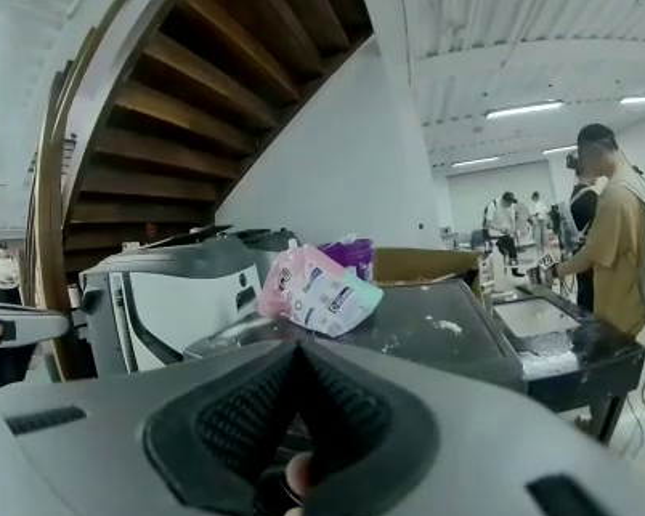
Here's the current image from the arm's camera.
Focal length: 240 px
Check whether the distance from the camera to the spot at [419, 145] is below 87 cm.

No

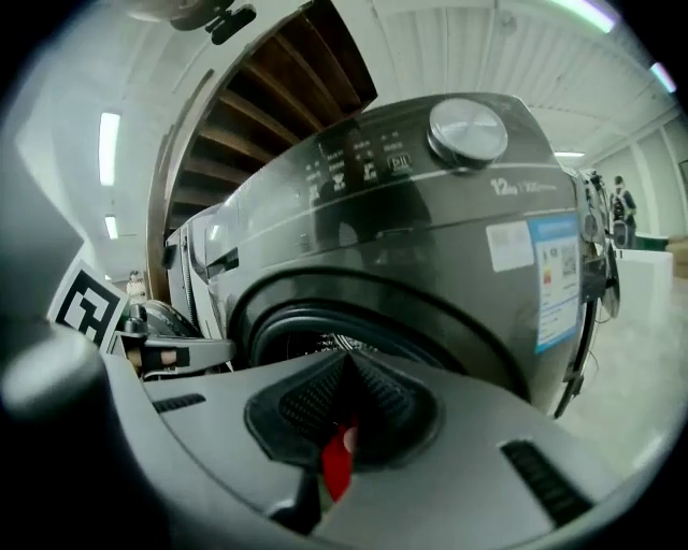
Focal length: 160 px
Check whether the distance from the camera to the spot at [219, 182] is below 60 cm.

No

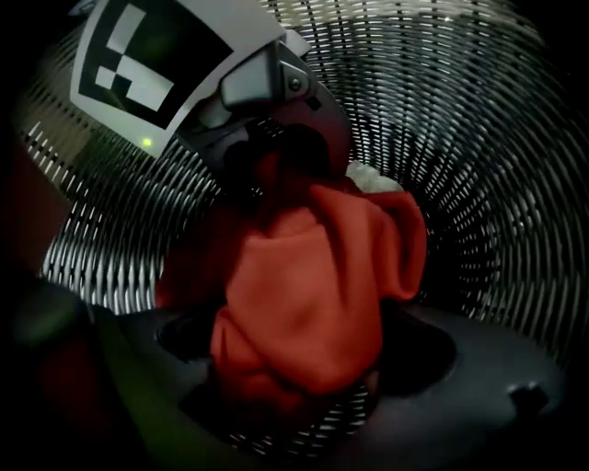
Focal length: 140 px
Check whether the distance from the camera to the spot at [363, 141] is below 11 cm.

No

